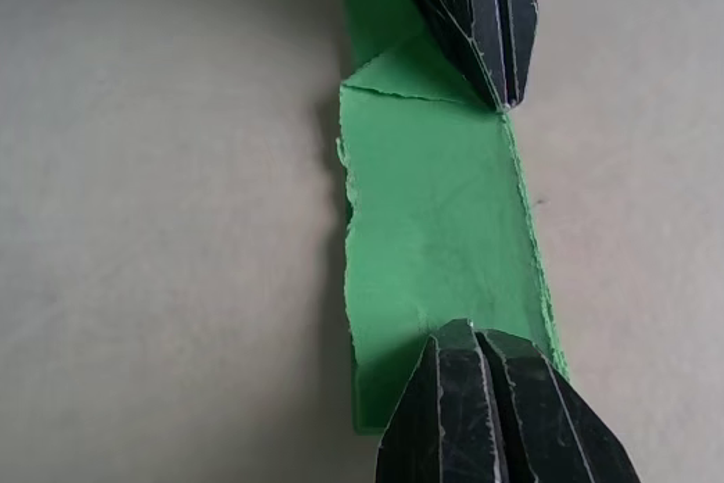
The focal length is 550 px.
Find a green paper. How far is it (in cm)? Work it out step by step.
Location: (441, 238)
Endpoints: (347, 190), (521, 178)
Apparent size = √((521 - 347)² + (190 - 178)²) = 174 px
True size ≈ 3.9 cm
Distance = focal length × true size / apparent size = 550 × 3.9 / 174 = 12.3 cm
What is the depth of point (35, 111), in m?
0.116
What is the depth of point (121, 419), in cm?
9.7
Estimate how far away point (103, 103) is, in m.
0.120
